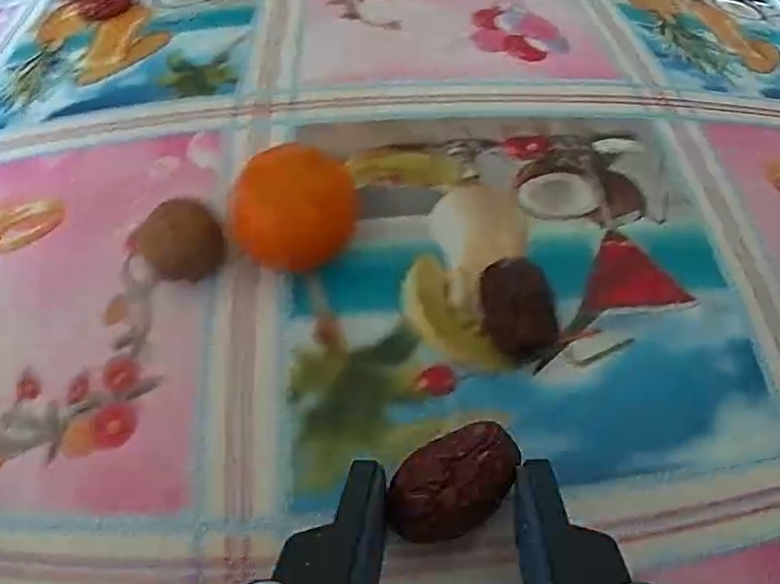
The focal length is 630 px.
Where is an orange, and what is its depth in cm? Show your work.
Location: (294, 206)
Edge pixels: (275, 271), (314, 145)
Size in pixels = sqrt((314 - 275)**2 + (271 - 145)**2) = 132 px
Physical size ~ 3.2 cm
Depth = focal length * physical size / size in pixels = 630 * 3.2 / 132 = 15.3 cm
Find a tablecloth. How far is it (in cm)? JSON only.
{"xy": [455, 58], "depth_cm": 22.0}
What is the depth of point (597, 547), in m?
0.089
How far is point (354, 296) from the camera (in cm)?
15.6
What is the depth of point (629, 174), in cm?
19.0
